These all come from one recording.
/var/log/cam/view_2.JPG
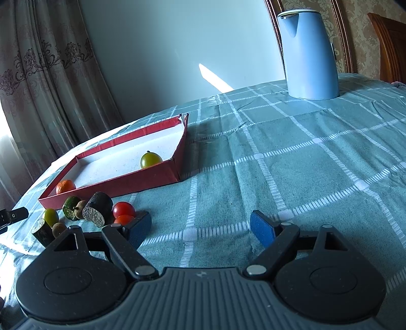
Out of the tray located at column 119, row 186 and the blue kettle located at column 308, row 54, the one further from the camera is the blue kettle.
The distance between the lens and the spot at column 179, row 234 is 17.0 cm.
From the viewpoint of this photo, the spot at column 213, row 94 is 110.9 cm away.
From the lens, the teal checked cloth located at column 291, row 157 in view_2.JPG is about 22.0 cm away.
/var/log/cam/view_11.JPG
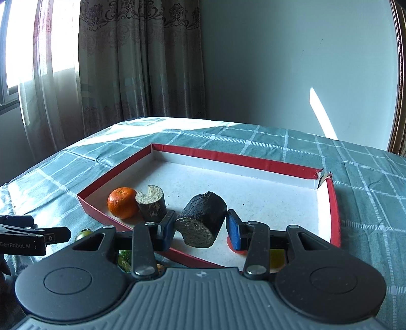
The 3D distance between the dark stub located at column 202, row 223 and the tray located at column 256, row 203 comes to 15.6 cm.
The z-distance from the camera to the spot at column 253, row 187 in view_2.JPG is 19.6 cm.
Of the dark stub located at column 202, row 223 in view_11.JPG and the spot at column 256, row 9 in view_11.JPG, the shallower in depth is the dark stub located at column 202, row 223 in view_11.JPG.
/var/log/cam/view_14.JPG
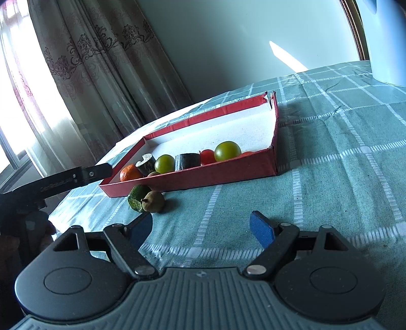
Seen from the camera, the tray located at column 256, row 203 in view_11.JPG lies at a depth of 24.8 cm.
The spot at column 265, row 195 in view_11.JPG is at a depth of 26.2 cm.
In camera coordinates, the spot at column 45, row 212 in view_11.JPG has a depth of 23.2 cm.
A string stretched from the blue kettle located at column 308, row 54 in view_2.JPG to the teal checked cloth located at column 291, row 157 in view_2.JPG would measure 29.8 cm.
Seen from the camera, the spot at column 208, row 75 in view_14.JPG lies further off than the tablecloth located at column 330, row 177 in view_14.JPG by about 104.6 cm.
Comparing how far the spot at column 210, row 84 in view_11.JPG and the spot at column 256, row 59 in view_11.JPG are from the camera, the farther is the spot at column 210, row 84 in view_11.JPG.
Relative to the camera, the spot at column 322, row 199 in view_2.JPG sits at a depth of 14.8 cm.
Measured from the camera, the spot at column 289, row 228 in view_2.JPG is 8.6 cm away.
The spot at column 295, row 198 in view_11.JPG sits 24.9 cm from the camera.
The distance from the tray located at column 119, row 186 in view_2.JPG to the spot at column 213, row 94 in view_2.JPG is 100.4 cm.
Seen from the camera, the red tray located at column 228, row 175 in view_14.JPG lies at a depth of 21.1 cm.
